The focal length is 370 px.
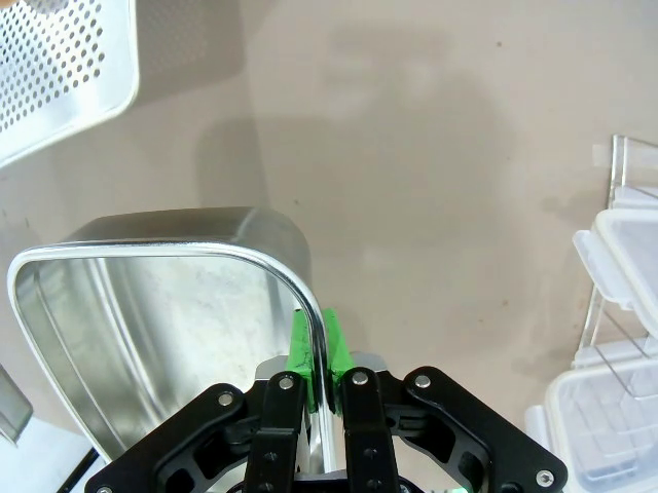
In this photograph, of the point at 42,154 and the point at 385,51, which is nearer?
the point at 385,51

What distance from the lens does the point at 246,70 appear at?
0.851 feet

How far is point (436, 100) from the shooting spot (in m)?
0.247

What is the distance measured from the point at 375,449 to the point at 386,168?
22.6 cm

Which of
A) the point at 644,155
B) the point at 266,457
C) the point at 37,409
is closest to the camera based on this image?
the point at 266,457

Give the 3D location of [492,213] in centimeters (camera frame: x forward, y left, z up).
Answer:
(27.1, -12.8, 3.1)

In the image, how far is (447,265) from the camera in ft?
0.964

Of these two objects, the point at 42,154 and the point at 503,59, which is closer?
the point at 503,59

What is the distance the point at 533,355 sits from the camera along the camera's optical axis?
1.026 feet

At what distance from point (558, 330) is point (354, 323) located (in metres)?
0.195

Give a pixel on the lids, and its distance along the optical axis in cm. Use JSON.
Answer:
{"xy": [626, 266], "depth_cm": 17.0}

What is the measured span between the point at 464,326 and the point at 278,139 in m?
0.223

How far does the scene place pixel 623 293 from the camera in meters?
0.157

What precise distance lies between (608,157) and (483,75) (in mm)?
124

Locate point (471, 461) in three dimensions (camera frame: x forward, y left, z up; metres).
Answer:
(0.082, -0.037, -0.054)

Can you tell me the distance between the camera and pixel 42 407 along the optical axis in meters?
0.534

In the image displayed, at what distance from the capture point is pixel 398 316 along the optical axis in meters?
0.320

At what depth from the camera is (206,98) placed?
0.894 feet
